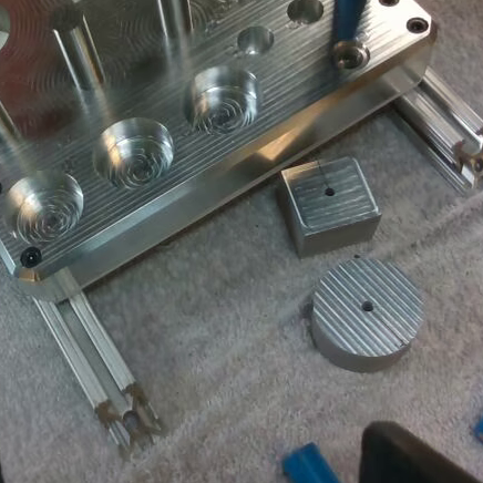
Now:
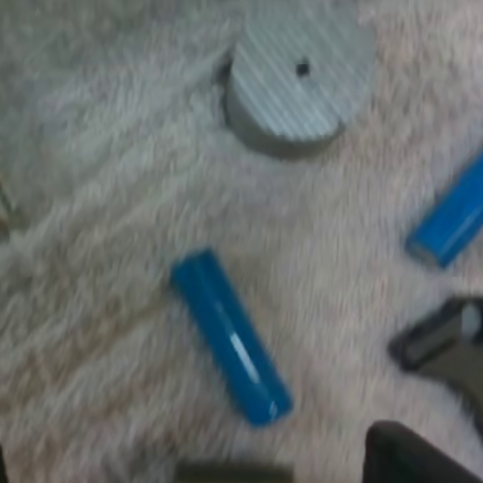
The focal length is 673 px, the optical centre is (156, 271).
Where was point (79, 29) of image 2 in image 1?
[198, 286]
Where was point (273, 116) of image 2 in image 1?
[349, 340]
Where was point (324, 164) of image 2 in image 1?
[396, 374]
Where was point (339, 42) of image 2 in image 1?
[392, 284]
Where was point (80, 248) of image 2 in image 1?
[208, 449]
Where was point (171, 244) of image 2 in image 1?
[280, 442]
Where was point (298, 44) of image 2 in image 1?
[362, 289]
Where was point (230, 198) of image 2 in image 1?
[324, 404]
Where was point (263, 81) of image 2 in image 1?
[338, 315]
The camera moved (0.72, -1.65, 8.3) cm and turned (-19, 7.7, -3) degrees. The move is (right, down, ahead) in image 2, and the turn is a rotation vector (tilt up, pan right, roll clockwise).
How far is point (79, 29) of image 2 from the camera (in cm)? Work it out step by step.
Match in image 1: (198, 286)
Lens distortion: small
Without the rotation = (198, 286) rotated by (19, -7.7, 3) degrees = (112, 55)
Parallax in x = 112 - 79 = 33 px
Pixels from centre = 112 - 156 = -44 px
Depth = (focal length × move right - pixels from centre × move ahead) / parallax = (673 × 0.72 - (-44) × 8.3) / 33 = (484.56 - (-365.2)) / 33 = 849.76 / 33 = 25.8 cm
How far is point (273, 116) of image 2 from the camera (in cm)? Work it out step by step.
Match in image 1: (349, 340)
Lens distortion: small
Without the rotation = (349, 340) rotated by (19, -7.7, 3) degrees = (258, 123)
Parallax in x = 258 - 273 = -15 px
Pixels from centre = 258 - 156 = 102 px
Depth = (focal length × move right - pixels from centre × move ahead) / parallax = (673 × 0.72 - 102 × 8.3) / (-15) = (484.56 - 846.6) / (-15) = -362.04 / (-15) = 24.1 cm
